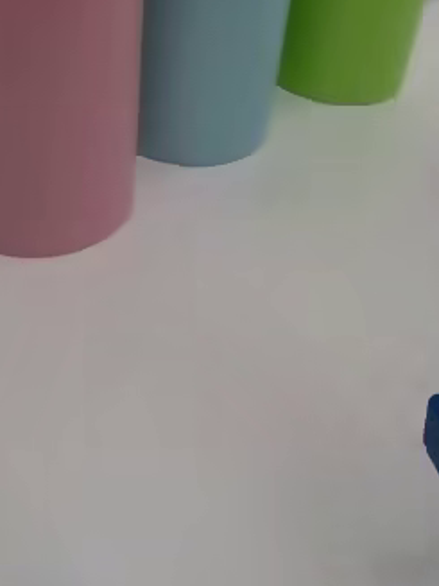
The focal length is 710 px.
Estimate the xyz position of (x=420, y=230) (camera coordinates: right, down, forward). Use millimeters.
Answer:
(159, -51, 572)

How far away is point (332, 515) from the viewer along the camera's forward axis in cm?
37.3

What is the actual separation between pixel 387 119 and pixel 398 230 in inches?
7.42

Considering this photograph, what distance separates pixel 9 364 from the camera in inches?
16.87

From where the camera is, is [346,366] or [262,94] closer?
[346,366]

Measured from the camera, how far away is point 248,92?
582 mm

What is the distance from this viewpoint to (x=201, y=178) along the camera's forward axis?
1.981 feet

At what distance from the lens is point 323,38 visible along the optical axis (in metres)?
0.682

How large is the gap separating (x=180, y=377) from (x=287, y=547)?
0.396ft

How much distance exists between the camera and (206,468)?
0.388 m

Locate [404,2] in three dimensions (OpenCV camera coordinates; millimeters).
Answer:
(178, -279, 666)

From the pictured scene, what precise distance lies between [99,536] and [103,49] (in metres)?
0.278

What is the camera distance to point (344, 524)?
37.0 centimetres

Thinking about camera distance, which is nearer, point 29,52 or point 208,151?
point 29,52

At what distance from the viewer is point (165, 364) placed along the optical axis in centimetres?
44.2

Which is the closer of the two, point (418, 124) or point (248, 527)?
point (248, 527)

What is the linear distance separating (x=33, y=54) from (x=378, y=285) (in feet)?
0.939

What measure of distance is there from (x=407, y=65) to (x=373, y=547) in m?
0.544

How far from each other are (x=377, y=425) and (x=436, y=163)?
0.322 meters

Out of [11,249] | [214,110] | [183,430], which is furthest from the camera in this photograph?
[214,110]

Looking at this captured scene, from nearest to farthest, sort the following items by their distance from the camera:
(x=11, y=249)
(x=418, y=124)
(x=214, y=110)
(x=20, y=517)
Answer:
(x=20, y=517) < (x=11, y=249) < (x=214, y=110) < (x=418, y=124)

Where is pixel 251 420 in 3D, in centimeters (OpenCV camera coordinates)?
(1.8, 7.2, 41.5)

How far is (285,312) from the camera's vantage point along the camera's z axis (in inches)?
19.18
